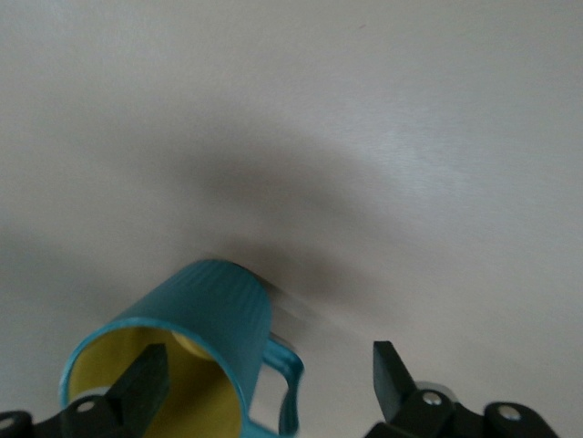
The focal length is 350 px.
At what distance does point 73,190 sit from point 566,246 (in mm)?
308

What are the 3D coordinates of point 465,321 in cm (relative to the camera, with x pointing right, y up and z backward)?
(10.8, -6.3, -22.0)

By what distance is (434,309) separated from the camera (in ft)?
0.723

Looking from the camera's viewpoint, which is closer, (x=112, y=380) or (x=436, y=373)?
(x=112, y=380)

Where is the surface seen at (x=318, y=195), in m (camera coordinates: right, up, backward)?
(0.015, 0.015, -0.215)

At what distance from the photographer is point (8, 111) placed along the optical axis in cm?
22.4

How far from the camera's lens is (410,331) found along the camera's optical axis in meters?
0.225

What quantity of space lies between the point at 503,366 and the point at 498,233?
0.287 feet

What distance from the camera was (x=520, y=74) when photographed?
192 millimetres

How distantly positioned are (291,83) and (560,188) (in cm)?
16.6

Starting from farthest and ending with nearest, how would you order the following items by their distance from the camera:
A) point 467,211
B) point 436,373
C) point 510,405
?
point 436,373, point 467,211, point 510,405

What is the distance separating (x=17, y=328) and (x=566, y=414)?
1.240 feet

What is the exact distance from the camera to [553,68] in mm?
190

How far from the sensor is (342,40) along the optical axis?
198 mm

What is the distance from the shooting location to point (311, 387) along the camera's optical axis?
9.39 inches

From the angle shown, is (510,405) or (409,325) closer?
(510,405)

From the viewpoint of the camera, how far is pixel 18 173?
9.11 inches
